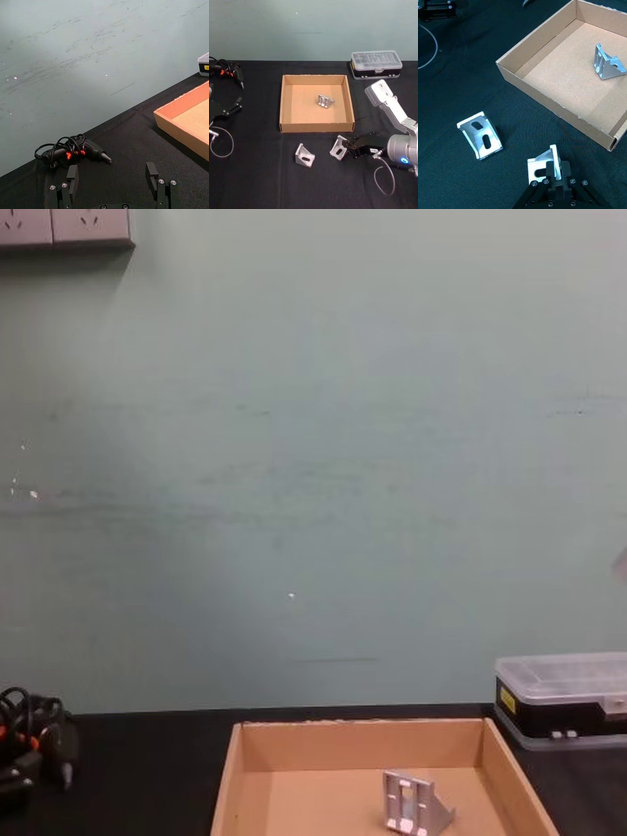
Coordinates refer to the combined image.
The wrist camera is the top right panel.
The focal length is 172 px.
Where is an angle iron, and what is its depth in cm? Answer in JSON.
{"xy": [481, 135], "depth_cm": 23.1}
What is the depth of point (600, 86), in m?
0.254
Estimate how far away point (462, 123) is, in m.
0.205
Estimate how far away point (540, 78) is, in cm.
27.8
